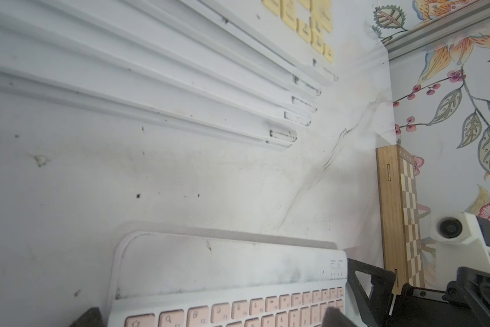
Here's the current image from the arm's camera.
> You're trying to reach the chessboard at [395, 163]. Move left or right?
right
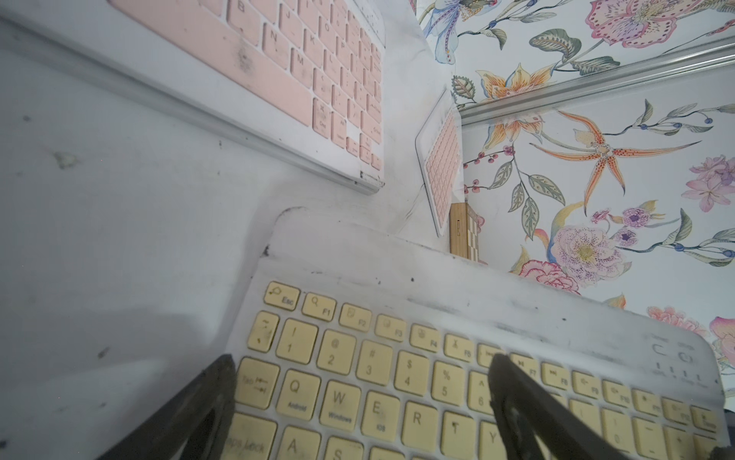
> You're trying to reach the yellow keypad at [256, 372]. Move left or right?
left
